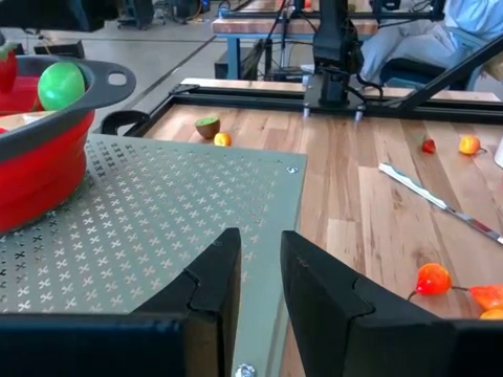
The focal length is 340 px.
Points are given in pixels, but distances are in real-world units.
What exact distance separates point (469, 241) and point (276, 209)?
317mm

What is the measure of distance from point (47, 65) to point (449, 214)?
0.505 metres

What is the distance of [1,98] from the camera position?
0.292 meters

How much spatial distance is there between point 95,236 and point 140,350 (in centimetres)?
20.7

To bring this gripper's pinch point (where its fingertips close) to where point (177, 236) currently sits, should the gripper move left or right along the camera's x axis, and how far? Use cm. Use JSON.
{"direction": "left", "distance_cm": 5.2}

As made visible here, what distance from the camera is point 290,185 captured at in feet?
0.878

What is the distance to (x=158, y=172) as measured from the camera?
0.284 meters

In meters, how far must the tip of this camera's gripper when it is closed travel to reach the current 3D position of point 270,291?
0.086

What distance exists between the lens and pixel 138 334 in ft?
0.111

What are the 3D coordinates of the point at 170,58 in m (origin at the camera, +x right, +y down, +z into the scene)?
(-0.989, -1.584, 4.060)

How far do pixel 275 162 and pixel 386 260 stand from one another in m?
0.206

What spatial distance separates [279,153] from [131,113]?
461mm

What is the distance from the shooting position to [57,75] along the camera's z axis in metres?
0.263

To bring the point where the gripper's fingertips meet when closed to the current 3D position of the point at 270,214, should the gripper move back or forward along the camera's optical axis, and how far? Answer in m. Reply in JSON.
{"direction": "forward", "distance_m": 0.131}

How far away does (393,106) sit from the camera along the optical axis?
2.351ft

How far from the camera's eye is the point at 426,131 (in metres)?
0.674

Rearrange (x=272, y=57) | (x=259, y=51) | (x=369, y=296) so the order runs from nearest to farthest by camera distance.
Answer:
1. (x=369, y=296)
2. (x=259, y=51)
3. (x=272, y=57)

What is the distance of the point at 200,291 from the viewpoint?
65 mm

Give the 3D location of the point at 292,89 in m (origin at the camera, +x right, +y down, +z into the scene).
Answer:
(0.100, -0.243, 0.843)

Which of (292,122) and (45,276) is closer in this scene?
(45,276)

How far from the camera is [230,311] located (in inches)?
2.92

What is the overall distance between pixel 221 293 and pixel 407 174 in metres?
0.549

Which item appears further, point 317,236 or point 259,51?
point 259,51

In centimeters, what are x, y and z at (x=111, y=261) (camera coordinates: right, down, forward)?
(-8.6, 4.5, 20.2)

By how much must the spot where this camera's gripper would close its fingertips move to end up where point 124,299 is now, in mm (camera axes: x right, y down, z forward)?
(-72, 41, 70)

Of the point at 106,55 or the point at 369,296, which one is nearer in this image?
the point at 369,296

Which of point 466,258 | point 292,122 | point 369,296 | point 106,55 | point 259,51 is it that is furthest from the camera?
point 106,55
